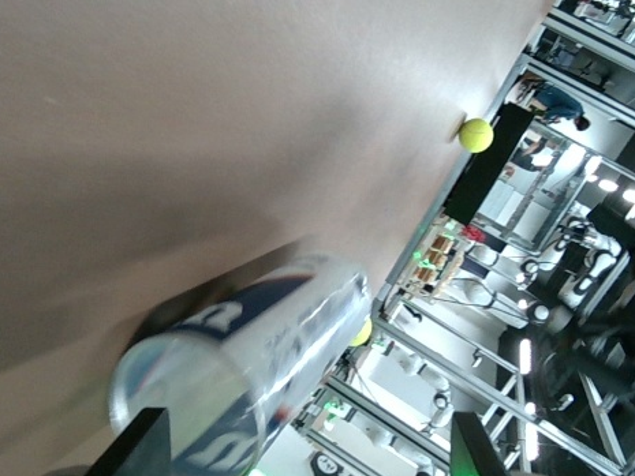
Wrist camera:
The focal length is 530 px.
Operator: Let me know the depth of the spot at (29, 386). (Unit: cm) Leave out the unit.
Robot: 18.9
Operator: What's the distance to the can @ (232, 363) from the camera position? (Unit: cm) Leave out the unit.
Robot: 21.0
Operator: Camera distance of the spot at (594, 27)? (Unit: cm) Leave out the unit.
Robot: 119.1
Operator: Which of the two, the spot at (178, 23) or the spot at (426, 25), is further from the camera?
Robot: spot at (426, 25)
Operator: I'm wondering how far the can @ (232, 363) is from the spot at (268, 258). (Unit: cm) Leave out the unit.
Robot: 15.1
